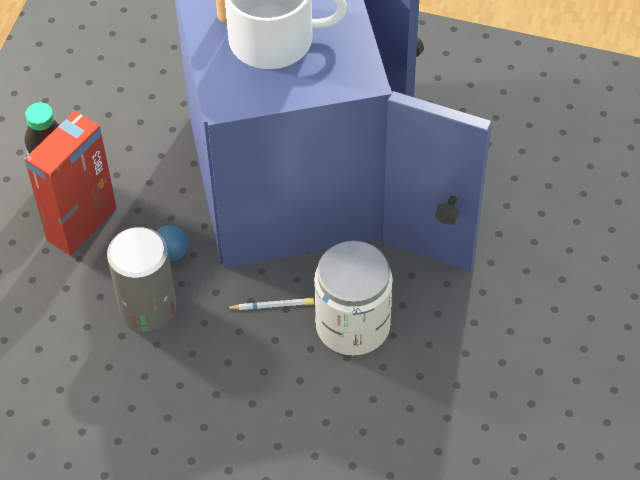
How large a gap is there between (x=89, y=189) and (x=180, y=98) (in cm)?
23.0

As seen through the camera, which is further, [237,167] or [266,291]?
[266,291]

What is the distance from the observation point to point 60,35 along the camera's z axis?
2.111m

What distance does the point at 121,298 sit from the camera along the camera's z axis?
1813 millimetres

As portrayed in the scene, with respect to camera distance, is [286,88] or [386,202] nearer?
[286,88]

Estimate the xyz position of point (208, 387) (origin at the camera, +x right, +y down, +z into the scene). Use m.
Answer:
(-0.125, 0.165, 1.819)

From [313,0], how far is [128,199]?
14.25 inches

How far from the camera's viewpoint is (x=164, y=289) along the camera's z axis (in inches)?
71.11

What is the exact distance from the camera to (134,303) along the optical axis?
5.929 feet

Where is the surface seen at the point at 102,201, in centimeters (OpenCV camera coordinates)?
(-25.7, -4.5, 191.7)

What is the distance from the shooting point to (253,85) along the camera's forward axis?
1.711 meters

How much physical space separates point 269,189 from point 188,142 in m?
0.249

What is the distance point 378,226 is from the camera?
190.2 cm

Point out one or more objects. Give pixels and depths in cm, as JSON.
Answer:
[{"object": "ball", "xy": [174, 241], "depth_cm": 188.2}, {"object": "can", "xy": [142, 278], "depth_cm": 176.4}]

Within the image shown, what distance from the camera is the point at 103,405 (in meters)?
1.807

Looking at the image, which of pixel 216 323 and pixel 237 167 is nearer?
pixel 237 167

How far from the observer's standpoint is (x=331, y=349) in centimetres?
184.4

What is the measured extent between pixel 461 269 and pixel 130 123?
459 mm
